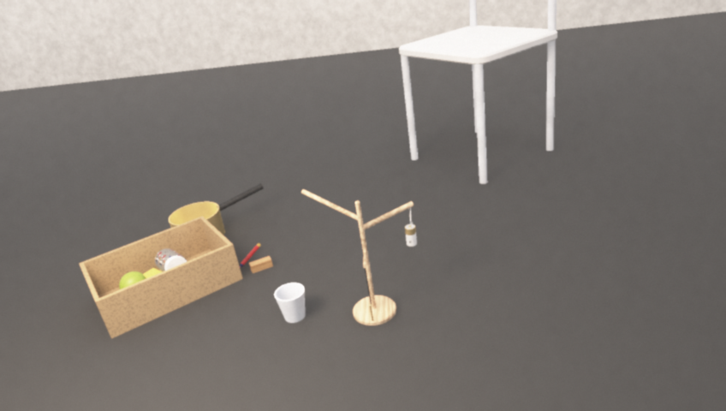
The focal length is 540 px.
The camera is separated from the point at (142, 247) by 1.7 m.
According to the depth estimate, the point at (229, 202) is 1.9 m from the camera.
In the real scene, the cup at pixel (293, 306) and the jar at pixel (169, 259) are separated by 0.4 m, point to point.
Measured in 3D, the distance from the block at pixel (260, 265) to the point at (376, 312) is 0.4 m.
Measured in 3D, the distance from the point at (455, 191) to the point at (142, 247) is 1.1 m.
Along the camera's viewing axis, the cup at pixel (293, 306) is 1.4 m out.
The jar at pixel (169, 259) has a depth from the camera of 1.6 m.
